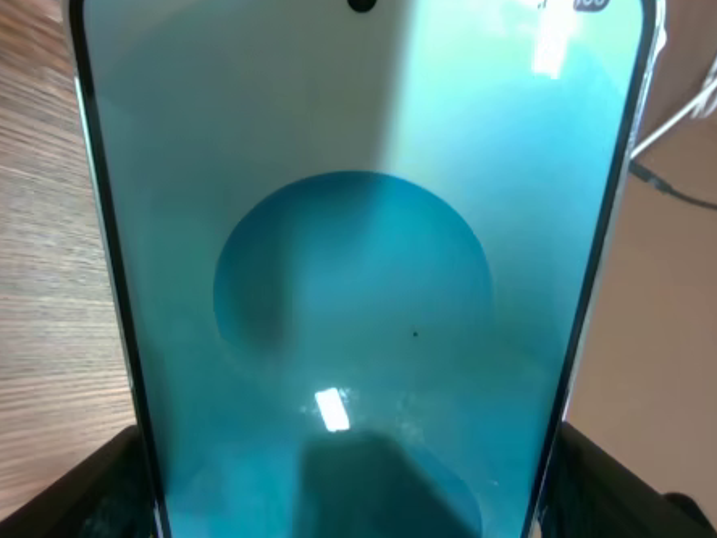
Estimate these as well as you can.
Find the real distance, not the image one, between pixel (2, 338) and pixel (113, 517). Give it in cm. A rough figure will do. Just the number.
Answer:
14
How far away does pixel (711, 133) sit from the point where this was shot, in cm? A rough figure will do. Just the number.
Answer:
73
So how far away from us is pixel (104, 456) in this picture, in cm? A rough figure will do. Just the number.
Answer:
8
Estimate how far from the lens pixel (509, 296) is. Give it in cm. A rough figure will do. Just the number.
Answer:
8
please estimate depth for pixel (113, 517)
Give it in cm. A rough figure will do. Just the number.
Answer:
8
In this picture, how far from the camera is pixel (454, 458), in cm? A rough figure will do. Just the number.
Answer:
9
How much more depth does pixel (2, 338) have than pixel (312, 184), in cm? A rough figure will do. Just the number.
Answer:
11
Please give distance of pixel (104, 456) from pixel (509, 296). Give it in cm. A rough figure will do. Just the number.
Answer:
7
